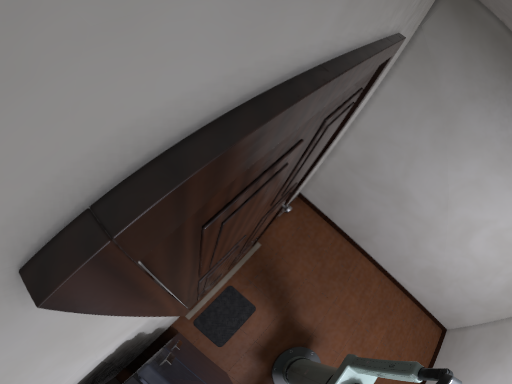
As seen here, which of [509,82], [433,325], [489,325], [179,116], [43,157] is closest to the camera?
[43,157]

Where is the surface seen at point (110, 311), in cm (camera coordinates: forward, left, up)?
(20.8, 15.5, -12.7)

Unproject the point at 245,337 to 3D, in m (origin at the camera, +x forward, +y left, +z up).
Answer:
(1.871, 0.091, -1.263)

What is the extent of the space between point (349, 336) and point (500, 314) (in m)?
1.813

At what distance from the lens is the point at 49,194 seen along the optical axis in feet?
0.320

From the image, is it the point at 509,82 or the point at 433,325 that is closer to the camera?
the point at 509,82

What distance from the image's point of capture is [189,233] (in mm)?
322

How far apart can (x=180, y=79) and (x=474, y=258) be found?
8.159ft

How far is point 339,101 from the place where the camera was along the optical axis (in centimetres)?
53.1

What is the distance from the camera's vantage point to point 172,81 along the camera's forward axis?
0.404 feet

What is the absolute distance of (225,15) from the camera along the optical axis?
0.112 meters

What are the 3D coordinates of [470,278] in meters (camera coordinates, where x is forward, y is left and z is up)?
(1.612, -2.062, -0.832)

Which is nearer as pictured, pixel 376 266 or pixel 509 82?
pixel 509 82

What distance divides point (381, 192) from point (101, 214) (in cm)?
211.9

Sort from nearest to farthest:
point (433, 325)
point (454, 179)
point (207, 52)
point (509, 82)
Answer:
point (207, 52), point (509, 82), point (454, 179), point (433, 325)

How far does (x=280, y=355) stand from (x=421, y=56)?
8.121 feet

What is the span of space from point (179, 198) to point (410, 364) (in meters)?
1.238

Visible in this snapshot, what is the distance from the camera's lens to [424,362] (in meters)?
1.986

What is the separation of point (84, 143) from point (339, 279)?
259.7 cm

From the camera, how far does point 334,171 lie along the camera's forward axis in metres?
2.135

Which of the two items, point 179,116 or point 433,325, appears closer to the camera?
point 179,116

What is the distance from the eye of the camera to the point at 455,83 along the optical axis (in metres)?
1.009

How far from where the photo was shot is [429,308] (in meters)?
2.231
